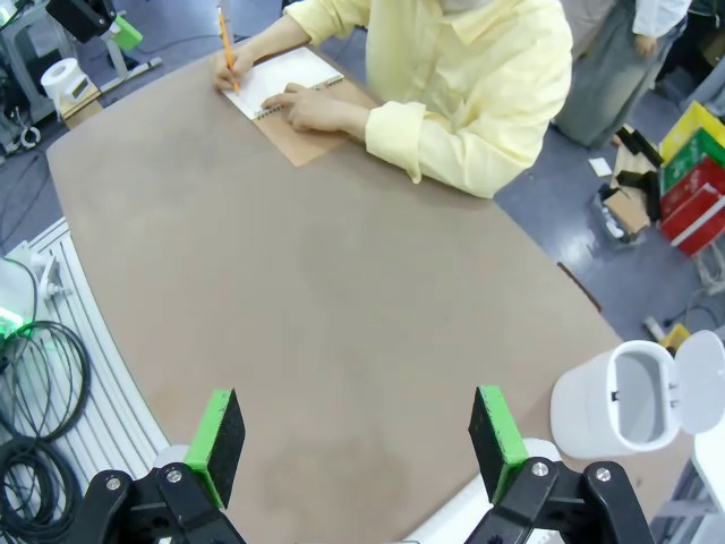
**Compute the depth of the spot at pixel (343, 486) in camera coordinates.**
45.2 centimetres

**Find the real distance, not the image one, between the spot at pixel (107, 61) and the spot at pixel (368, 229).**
260.0 centimetres

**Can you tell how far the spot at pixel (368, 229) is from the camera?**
60.0 centimetres

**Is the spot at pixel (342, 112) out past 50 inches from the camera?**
Nope

